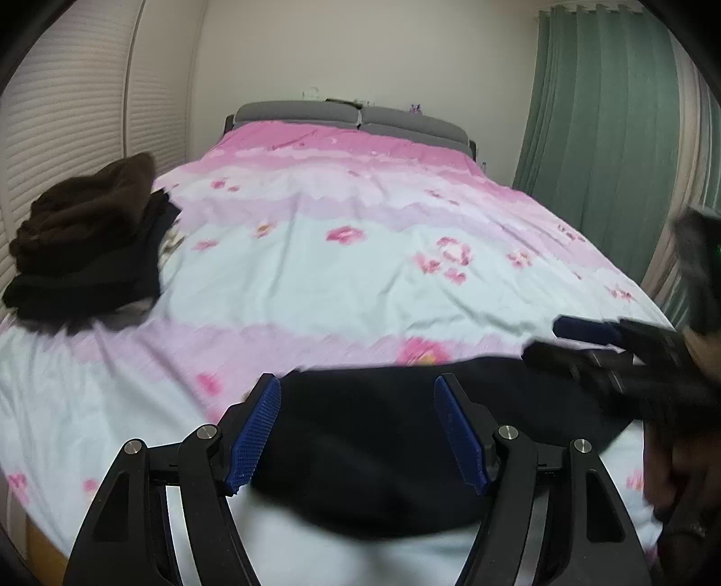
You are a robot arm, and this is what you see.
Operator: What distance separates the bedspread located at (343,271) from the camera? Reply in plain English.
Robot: It's roughly 38cm from the lens.
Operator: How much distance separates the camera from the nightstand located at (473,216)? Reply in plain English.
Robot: The camera can't see the nightstand from here.
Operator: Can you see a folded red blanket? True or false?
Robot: false
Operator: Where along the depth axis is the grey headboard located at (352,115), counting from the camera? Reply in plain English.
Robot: 170cm, roughly.
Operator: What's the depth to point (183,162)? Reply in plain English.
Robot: Its depth is about 178cm.
